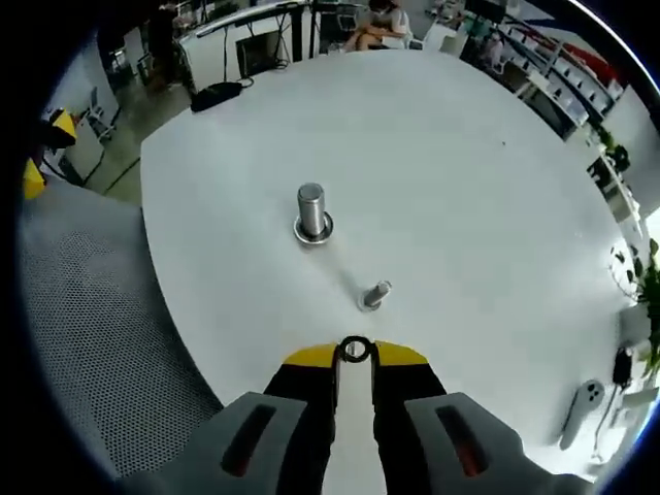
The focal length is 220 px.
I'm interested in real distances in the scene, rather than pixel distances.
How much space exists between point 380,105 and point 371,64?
0.789 ft

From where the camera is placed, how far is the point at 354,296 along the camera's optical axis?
192mm

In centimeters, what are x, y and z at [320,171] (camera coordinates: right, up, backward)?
(-3.0, 8.9, -24.2)

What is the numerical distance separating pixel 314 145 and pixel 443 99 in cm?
33.7

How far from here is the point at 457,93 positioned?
394 millimetres

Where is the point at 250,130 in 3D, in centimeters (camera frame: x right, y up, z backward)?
(-14.3, 17.5, -26.8)

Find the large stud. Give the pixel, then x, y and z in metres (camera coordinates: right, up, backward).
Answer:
(310, 213), at (-0.027, 0.026, -0.162)

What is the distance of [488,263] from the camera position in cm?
21.6

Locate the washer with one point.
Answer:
(355, 349)

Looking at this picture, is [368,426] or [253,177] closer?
[368,426]

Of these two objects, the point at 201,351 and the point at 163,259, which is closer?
the point at 201,351

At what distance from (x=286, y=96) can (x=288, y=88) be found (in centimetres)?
3.9

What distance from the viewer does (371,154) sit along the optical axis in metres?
0.26

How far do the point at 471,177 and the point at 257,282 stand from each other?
304mm

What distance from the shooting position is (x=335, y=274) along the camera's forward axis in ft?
0.65

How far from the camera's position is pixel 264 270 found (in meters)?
0.19

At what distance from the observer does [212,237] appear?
0.659ft

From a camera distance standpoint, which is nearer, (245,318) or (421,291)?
(245,318)

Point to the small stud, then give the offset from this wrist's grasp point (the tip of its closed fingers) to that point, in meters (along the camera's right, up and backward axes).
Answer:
[375, 294], offset (0.009, 0.024, -0.019)

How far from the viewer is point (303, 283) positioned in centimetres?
19.2
